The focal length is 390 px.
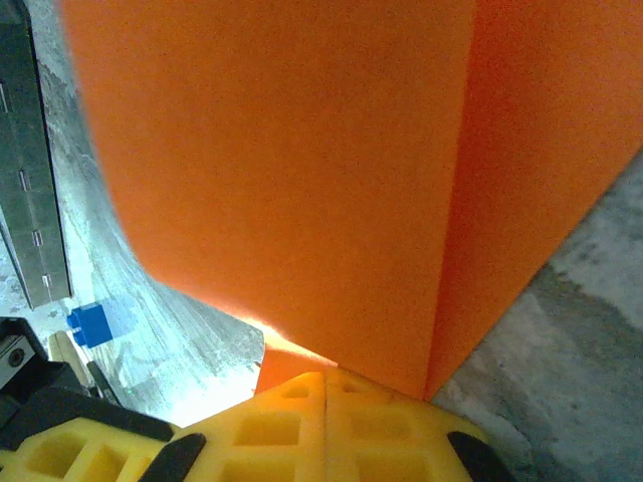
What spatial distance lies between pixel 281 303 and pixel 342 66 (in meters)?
0.057

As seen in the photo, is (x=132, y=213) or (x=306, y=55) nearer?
(x=306, y=55)

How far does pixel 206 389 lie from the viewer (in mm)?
174

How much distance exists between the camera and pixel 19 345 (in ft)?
0.421

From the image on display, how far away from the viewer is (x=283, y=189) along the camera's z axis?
0.083m

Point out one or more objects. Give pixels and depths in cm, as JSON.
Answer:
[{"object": "paper", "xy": [301, 151], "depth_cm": 7.5}]

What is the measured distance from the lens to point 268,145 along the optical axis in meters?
0.083

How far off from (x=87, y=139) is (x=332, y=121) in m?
0.193

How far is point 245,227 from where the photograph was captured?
3.91 inches

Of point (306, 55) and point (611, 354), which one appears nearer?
point (611, 354)

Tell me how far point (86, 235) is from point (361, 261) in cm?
28.5

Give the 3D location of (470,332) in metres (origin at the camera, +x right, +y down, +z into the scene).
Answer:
(0.023, 0.014, 0.060)

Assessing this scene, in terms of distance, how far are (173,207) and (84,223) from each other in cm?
19.7

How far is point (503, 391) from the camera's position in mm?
60

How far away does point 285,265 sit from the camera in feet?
0.297

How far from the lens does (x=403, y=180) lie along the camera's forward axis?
0.198 ft

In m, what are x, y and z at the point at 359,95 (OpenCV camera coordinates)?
(0.006, -0.023, 0.062)

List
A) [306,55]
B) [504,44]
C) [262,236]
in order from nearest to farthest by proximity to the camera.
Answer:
[504,44] → [306,55] → [262,236]
